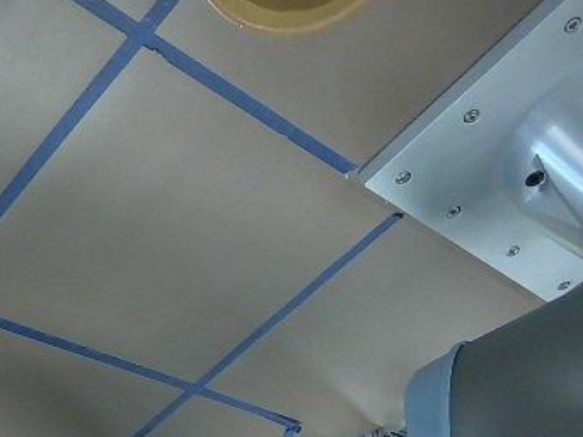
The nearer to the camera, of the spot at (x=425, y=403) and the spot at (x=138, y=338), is the spot at (x=425, y=403).
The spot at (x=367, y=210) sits 567 mm from the camera.
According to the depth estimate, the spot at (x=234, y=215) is 540 mm from the camera.
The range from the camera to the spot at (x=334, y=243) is 587 mm.
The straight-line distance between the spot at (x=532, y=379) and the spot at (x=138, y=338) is 289 mm.
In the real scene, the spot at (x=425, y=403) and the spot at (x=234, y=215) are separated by 173 mm, point to point.
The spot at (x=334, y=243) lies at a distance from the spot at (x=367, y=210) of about 37 mm.
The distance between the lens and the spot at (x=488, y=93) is 518 mm.
